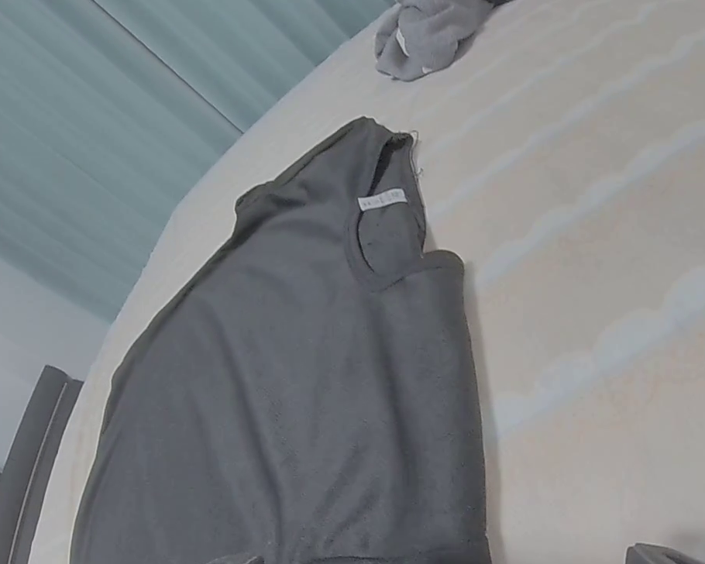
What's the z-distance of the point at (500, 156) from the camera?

245 millimetres.

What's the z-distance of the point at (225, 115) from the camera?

1775 millimetres.

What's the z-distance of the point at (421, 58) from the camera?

429 millimetres.

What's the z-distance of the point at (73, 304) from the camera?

2406 millimetres.

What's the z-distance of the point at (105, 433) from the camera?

541 millimetres.

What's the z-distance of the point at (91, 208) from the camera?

2059 millimetres.

